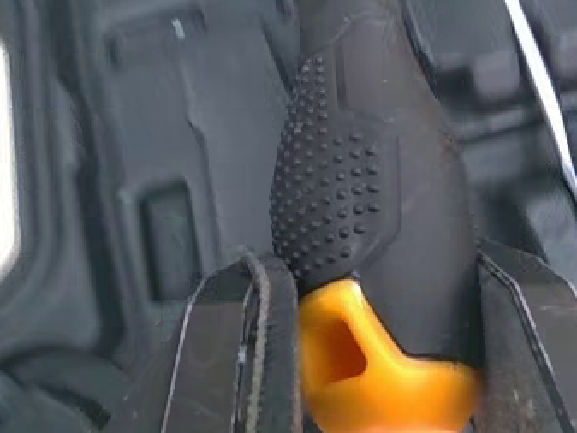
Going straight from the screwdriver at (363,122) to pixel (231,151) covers 7.3 centimeters.
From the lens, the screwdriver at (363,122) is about 8.9 centimeters away.
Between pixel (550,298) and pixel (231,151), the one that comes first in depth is pixel (550,298).
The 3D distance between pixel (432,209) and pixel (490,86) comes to 7.9 centimeters.
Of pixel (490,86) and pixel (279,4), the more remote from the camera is pixel (279,4).
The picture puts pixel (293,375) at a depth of 6.6 centimeters.
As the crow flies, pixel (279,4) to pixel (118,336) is 9.4 centimeters.
